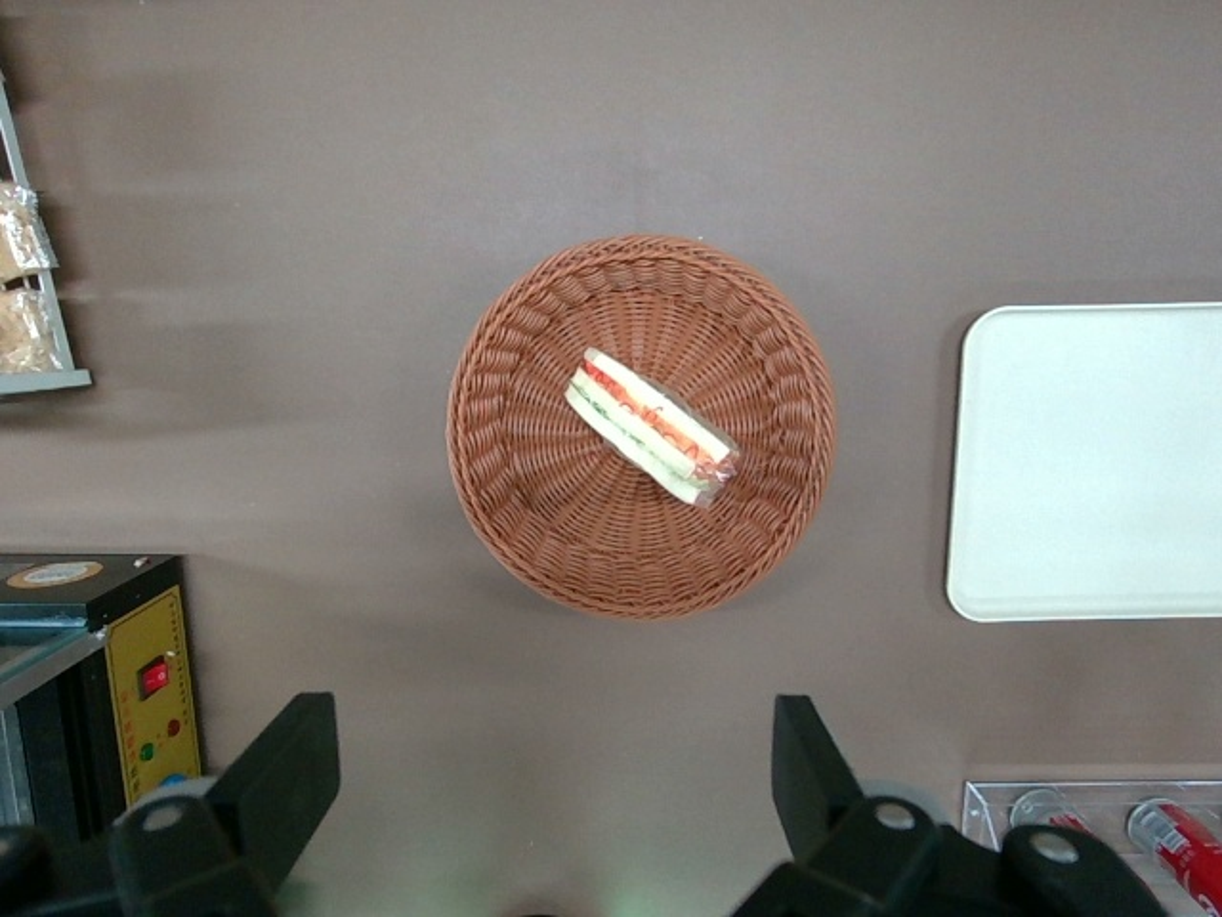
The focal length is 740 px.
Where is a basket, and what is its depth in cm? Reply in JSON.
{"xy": [579, 524], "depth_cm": 61.8}
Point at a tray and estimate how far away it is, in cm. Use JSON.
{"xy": [1089, 453], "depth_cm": 61.2}
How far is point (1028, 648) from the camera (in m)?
0.646
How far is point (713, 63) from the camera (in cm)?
55.8
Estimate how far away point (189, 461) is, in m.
0.620
